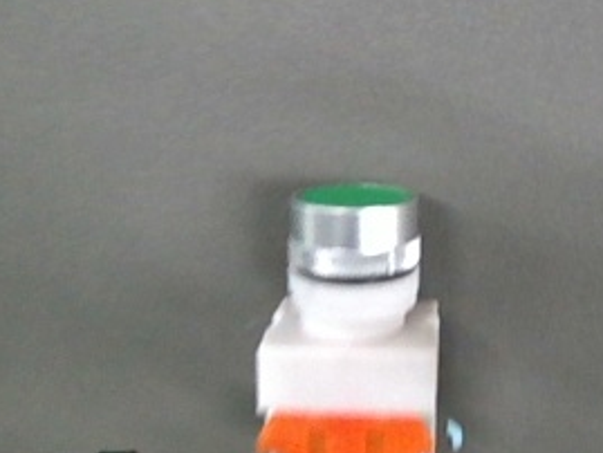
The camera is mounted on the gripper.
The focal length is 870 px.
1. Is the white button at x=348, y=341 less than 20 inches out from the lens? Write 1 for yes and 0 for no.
1
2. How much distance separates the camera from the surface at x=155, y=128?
8.0 inches
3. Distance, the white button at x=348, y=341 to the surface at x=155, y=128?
2.6 inches
